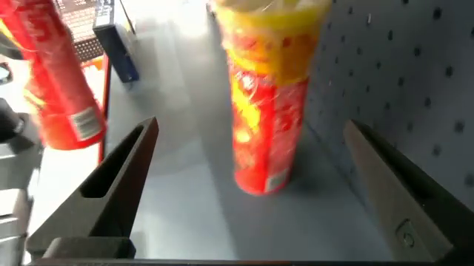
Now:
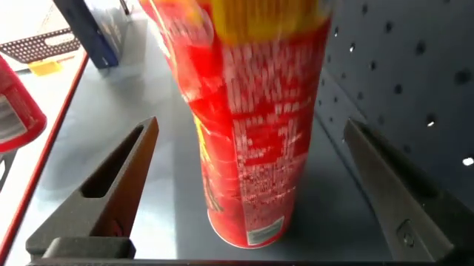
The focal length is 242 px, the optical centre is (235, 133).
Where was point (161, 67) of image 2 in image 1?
[175, 79]
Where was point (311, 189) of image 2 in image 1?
[299, 161]
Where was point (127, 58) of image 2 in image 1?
[144, 72]
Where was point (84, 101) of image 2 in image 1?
[118, 110]
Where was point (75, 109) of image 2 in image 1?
[114, 117]
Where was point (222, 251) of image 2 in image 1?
[247, 202]
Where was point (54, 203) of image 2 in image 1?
hidden
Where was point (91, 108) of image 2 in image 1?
[127, 116]
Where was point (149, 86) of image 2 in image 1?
[170, 95]
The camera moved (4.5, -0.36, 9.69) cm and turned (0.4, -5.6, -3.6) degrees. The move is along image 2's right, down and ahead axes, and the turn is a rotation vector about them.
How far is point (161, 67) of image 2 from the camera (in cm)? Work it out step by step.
In image 1: (175, 79)
Lens distortion: small
Without the rotation = (175, 79) rotated by (-0.4, 5.6, 3.6) degrees = (203, 79)
Disparity in x = 203 - 161 = 42 px
Pixels from centre = 203 - 235 = -32 px
Depth = (focal length * move right - pixels from centre * move ahead) / disparity = (242 * 4.5 - (-32) * 9.69) / 42 = (1089 - (-310.08)) / 42 = 1399.08 / 42 = 33.3 cm
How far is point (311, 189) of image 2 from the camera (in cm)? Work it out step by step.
In image 1: (299, 161)
Lens distortion: small
Without the rotation = (299, 161) rotated by (-0.4, 5.6, 3.6) degrees = (323, 168)
Disparity in y = 168 - 189 = -21 px
Pixels from centre = 168 - 133 = 35 px
Depth = (focal length * move down - pixels from centre * move ahead) / disparity = (242 * (-0.36) - 35 * 9.69) / (-21) = (-87.12 - 339.15) / (-21) = -426.27 / (-21) = 20.3 cm
